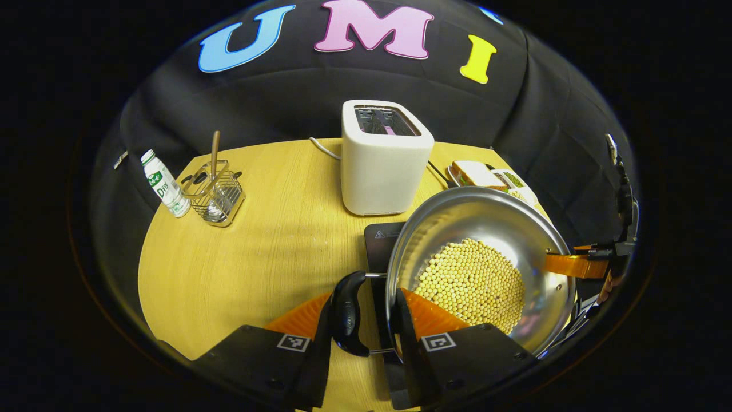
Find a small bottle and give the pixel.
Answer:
(164, 184)

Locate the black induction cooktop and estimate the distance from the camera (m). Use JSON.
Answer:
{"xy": [382, 240], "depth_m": 0.230}

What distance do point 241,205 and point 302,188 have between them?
0.140 m

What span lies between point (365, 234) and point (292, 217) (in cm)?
15.0

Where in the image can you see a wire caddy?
[216, 194]

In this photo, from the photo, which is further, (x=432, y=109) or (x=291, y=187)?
(x=432, y=109)

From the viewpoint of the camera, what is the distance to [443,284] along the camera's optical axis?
0.178m

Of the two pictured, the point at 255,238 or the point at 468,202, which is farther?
the point at 255,238

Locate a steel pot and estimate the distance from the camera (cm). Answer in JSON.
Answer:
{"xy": [503, 229], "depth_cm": 21.4}

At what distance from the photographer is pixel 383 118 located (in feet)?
0.899

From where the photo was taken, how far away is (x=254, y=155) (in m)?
0.445

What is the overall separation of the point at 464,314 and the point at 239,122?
30.07 inches

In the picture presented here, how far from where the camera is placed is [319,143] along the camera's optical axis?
1.571 feet

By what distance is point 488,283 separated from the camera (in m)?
0.179

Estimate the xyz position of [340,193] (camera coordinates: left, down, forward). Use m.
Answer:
(0.047, -0.039, 0.357)

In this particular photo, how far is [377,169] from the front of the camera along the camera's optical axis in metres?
0.225

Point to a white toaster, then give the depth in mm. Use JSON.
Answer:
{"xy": [384, 157], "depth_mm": 209}

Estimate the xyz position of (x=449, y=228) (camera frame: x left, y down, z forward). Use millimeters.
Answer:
(-106, 25, 211)

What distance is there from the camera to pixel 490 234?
22.0 centimetres

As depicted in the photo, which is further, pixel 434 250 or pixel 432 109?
pixel 432 109

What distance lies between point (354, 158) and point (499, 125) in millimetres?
861

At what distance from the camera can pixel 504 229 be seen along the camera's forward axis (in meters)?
0.213
